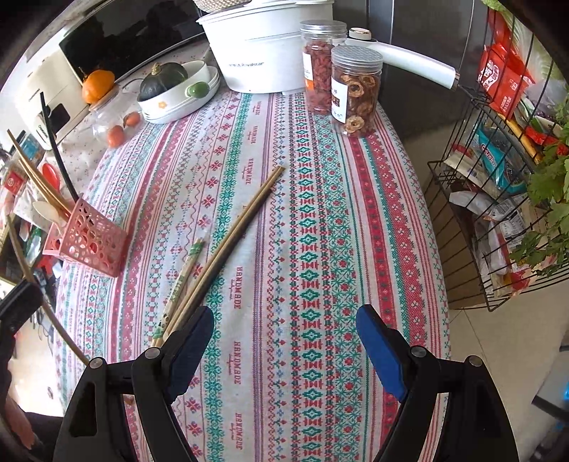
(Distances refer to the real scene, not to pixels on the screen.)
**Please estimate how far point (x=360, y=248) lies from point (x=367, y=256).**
Around 1.0 cm

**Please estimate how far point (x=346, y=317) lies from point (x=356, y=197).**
Around 12.5 cm

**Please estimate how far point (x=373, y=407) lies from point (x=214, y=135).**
Around 39.1 cm

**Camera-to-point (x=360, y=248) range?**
Around 20.0 cm

